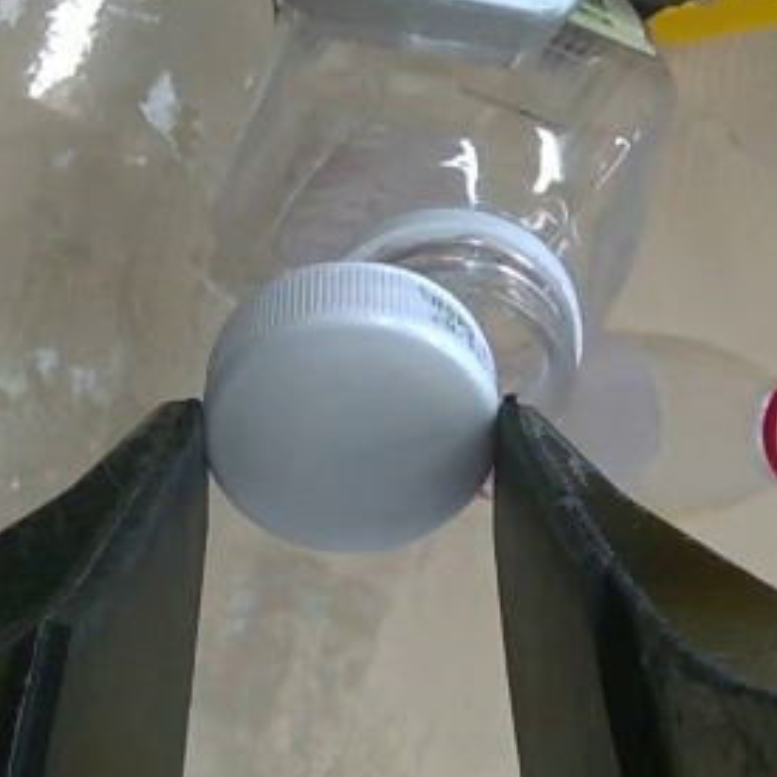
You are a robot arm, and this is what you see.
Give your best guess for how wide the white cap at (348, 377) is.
Around 3.5 cm.
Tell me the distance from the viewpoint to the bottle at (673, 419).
Around 32.6 cm.
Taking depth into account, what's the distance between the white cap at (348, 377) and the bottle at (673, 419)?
Around 21.5 cm.
